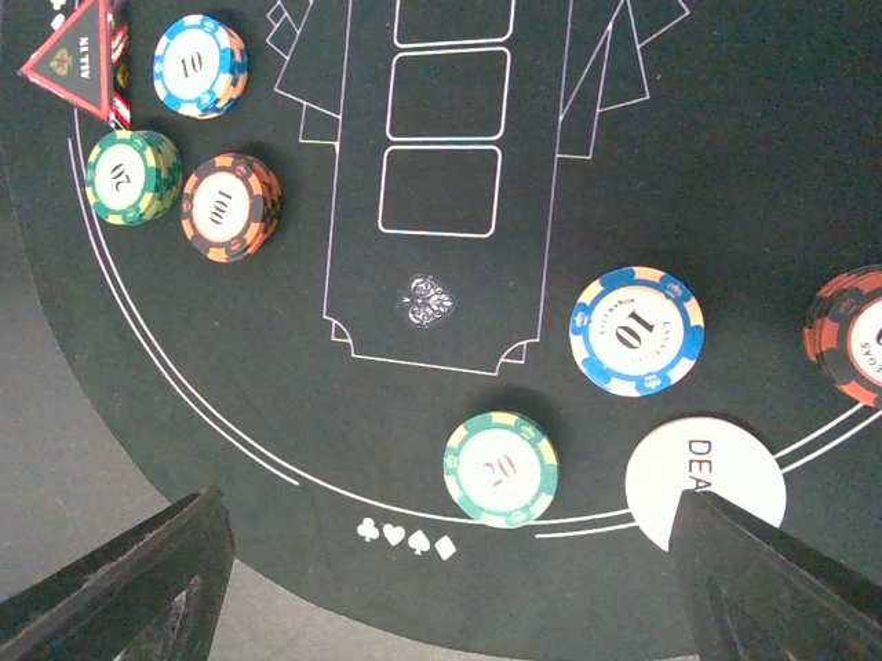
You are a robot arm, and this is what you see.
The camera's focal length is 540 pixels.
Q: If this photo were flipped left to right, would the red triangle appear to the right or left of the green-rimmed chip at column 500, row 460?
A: Right
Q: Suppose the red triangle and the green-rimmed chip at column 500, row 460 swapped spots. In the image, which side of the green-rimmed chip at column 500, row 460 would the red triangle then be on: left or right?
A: Right
